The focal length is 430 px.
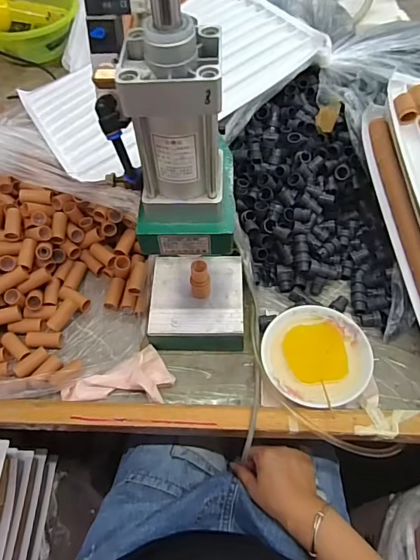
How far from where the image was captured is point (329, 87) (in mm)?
682

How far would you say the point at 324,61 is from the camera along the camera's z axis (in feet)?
2.361

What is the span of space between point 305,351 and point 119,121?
35.9 cm

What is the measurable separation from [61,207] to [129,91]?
0.387m

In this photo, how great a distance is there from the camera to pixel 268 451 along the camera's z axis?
53.8cm

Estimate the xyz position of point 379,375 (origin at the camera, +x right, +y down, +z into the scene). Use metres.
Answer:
(0.216, 0.122, 0.550)

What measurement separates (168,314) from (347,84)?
1.497 feet

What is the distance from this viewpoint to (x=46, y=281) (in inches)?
24.10

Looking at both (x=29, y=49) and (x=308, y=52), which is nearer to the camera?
(x=308, y=52)

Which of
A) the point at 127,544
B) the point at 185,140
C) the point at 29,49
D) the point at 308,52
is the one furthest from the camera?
the point at 29,49

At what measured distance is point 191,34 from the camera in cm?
29.2

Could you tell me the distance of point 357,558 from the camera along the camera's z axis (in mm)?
453

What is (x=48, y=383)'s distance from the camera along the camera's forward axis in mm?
532

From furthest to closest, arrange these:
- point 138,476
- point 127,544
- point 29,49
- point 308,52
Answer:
1. point 29,49
2. point 308,52
3. point 138,476
4. point 127,544

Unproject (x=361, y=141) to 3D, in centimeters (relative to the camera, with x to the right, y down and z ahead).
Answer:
(22.4, -20.5, 63.7)

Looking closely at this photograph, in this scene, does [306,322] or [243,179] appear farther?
[243,179]

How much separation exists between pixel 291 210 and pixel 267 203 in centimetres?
3.6

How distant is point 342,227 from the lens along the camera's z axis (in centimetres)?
65.1

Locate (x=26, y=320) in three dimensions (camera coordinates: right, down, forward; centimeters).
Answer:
(-25.5, 5.7, 58.8)

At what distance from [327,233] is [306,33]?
1.071 feet

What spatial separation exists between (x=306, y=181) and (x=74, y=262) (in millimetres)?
371

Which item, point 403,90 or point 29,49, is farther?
point 29,49

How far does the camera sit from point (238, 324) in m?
0.539
